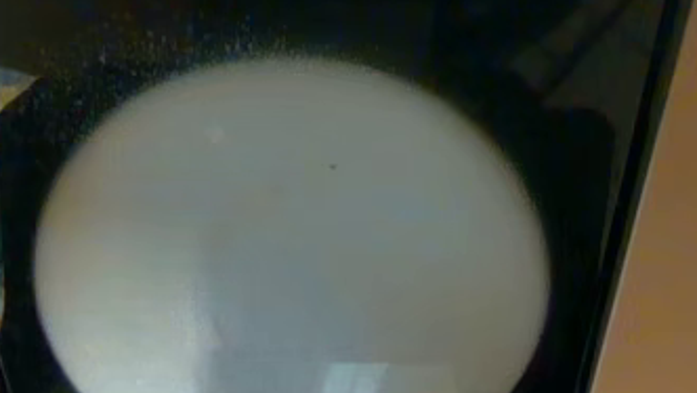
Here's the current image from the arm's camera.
Q: Range to the spot at pixel (437, 137)? In centimeters, please. Return JSON.
A: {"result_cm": 6.9}
Q: Find the distance between the spot at pixel (112, 276) and the camera. In centimeters, please. Return JSON.
A: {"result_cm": 7.1}
Q: Between the spot at pixel (513, 299) and the spot at pixel (68, 38), what's the distance? In centimeters, please. Return JSON.
A: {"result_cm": 5.3}
Q: distance from camera to the spot at pixel (101, 133)? In centimeters, please. Return JSON.
A: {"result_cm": 6.7}
Q: What's the camera's distance to the spot at pixel (513, 299)? In centimeters, please. Return JSON.
A: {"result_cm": 7.6}
